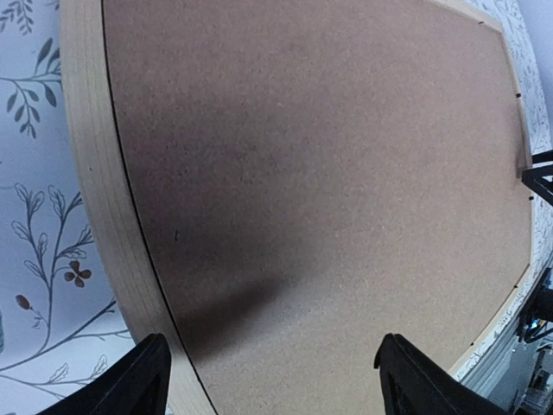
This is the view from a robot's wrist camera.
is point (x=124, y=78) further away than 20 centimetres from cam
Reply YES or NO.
NO
